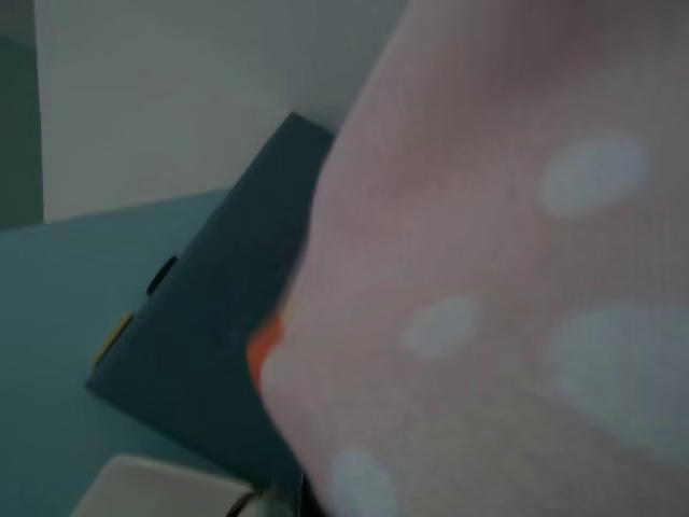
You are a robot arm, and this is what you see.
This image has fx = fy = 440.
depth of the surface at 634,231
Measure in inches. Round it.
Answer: The surface at 634,231 sits about 3 inches away.
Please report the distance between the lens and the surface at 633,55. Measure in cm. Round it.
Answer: 8 centimetres from the camera.
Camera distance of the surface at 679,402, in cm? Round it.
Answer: Its depth is about 6 centimetres.
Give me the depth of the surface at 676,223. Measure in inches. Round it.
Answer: Estimated at 4 inches.
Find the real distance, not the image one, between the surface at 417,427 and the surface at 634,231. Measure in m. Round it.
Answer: roughly 0.06 metres
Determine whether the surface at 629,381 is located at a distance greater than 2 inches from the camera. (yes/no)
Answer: Yes
